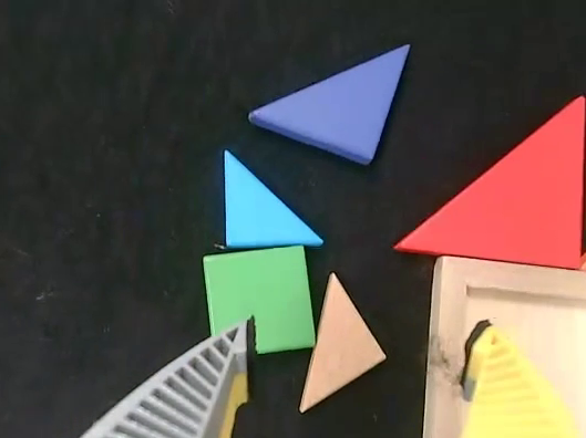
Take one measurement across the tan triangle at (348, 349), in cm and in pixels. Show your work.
Actual size ≈ 2.4 cm
Edges: (317, 342), (385, 358)
Size in the image = √((385 - 317)² + (358 - 342)²) = 70 px
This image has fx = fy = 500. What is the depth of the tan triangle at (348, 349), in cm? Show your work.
Distance from the camera = focal length · actual size / size in the image = 500 · 2.4 / 70 = 17.1 cm
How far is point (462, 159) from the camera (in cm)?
19.3
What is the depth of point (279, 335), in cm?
17.0
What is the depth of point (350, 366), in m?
0.17
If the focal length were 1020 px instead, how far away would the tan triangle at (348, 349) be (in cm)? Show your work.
Distance from the camera = focal length · actual size / size in the image = 1020 · 2.4 / 70 = 35.0 cm
